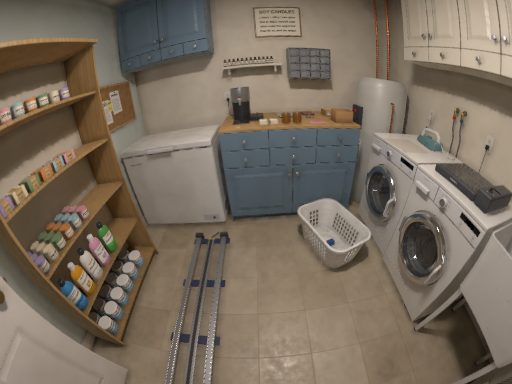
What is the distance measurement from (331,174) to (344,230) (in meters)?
0.531

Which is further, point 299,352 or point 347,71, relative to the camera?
point 347,71

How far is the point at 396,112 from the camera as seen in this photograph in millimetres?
1448

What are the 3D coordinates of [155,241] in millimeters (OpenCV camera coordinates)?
(-969, 477, 1802)

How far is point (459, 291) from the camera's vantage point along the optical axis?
1.902 feet

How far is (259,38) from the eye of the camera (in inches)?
63.03

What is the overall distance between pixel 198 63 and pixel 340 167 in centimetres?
166.8

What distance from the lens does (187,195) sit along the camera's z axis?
1.780 m

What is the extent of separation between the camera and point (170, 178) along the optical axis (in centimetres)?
168.5

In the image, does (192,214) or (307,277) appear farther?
(192,214)

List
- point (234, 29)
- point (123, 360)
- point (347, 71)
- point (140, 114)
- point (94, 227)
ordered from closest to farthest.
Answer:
point (123, 360)
point (94, 227)
point (234, 29)
point (347, 71)
point (140, 114)

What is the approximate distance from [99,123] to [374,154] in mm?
2071

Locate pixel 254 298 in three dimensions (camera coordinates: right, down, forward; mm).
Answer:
(-10, 724, 1284)

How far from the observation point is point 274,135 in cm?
152.9

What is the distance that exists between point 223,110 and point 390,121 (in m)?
1.617

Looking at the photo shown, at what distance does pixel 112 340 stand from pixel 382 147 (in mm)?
2385

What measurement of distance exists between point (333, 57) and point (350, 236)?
1.721 meters

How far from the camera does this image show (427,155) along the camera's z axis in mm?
1074

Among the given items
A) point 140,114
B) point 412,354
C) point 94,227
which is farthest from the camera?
point 140,114

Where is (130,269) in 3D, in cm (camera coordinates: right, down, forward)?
(-93.3, 57.6, 127.3)

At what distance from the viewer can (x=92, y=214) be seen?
36.78 inches

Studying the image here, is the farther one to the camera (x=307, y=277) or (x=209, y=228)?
(x=209, y=228)

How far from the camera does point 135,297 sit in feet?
4.072
